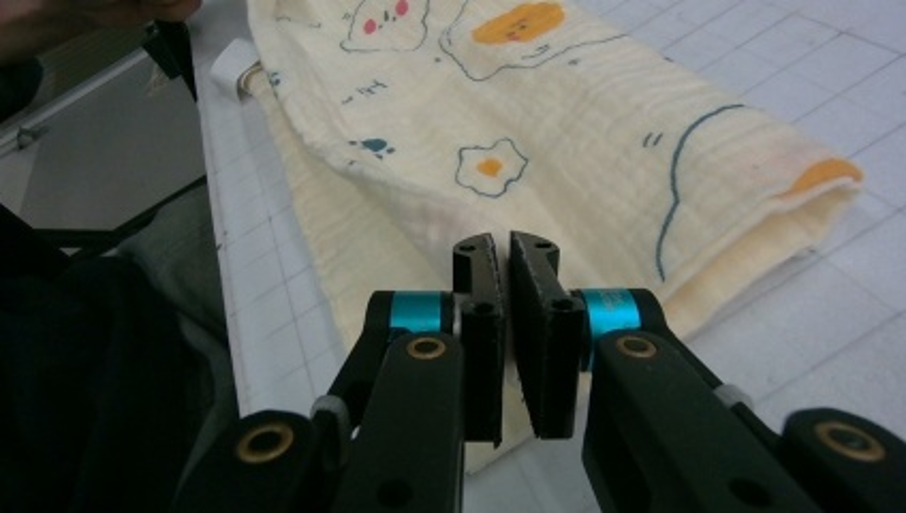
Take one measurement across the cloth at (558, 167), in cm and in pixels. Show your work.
Actual size ≈ 20.0 cm
Edges: (289, 174), (844, 160)
Size in pixels = √((844 - 289)² + (174 - 160)²) = 555 px
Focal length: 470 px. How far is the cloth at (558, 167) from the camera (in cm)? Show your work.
Depth = focal length · actual size / size in pixels = 470 · 20.0 / 555 = 16.9 cm
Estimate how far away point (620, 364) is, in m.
0.066
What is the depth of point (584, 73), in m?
0.173
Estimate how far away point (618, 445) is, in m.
0.064
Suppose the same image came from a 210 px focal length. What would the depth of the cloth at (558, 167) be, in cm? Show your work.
Depth = focal length · actual size / size in pixels = 210 · 20.0 / 555 = 7.6 cm
